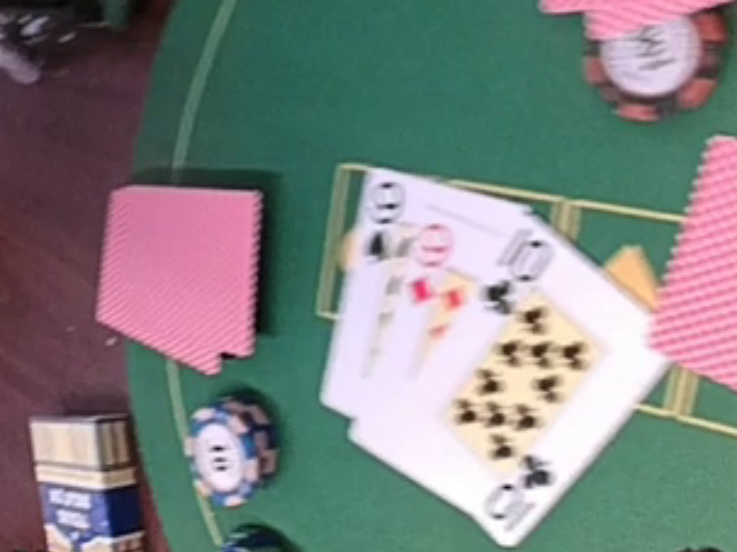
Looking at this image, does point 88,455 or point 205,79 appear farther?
point 88,455

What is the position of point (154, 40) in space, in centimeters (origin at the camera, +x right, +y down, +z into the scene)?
(-10.2, -11.0, 37.1)

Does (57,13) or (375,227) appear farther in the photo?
(57,13)

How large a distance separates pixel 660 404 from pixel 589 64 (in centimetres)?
9.9

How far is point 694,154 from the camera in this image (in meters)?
0.214

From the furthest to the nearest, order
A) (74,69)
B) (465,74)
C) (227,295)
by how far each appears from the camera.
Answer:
(74,69), (227,295), (465,74)

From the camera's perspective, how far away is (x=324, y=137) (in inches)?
11.80

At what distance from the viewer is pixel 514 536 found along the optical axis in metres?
0.252

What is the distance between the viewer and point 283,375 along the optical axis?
0.315 m

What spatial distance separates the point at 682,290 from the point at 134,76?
0.904 ft

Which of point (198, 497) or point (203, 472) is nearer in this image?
point (203, 472)

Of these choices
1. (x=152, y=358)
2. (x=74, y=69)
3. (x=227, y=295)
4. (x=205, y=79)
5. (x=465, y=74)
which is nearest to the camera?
(x=465, y=74)

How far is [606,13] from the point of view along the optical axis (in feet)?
0.721

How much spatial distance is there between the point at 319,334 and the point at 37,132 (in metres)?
0.244

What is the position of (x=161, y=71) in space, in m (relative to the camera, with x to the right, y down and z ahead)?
(-0.095, -0.092, 0.362)

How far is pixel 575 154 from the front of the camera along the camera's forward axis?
9.34 inches

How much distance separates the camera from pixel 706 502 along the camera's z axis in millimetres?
214

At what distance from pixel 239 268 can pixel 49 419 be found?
162 millimetres

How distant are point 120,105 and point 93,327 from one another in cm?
11.3

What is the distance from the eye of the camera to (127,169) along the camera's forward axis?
0.383 meters

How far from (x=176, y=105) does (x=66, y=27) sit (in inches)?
3.09

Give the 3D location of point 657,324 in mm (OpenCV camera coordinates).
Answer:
(81, 15, 223)

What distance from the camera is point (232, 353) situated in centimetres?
31.9
